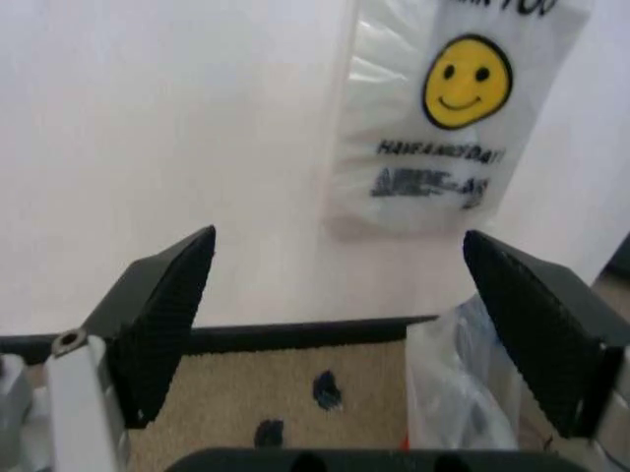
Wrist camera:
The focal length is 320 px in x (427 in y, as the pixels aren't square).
**Question:** Of pixel <368, 51> and pixel <213, 292>, which is a longer way from the camera? Use a full sentence.
**Answer:** Comparing pixel <213, 292> and pixel <368, 51>, the more distant object is pixel <213, 292>.

**Question:** Of pixel <433, 227> and pixel <484, 69>, which is a longer way from the camera? Use a full sentence.
**Answer:** Comparing pixel <484, 69> and pixel <433, 227>, the more distant object is pixel <433, 227>.

**Question:** Of pixel <511, 154> and pixel <278, 351>, which is a longer way from the camera? Use a full sentence.
**Answer:** Comparing pixel <278, 351> and pixel <511, 154>, the more distant object is pixel <278, 351>.

**Question:** What's the distance from my viewpoint to pixel <298, 298> in centimetres? Use a full sentence.
**Answer:** From the lens, pixel <298, 298> is about 56 cm away.

**Question:** Based on this photo, what's the distance between pixel <433, 227> and pixel <484, 69> in centimetres? Use a full sentence.
**Answer:** The actual distance between pixel <433, 227> and pixel <484, 69> is close to 19 cm.

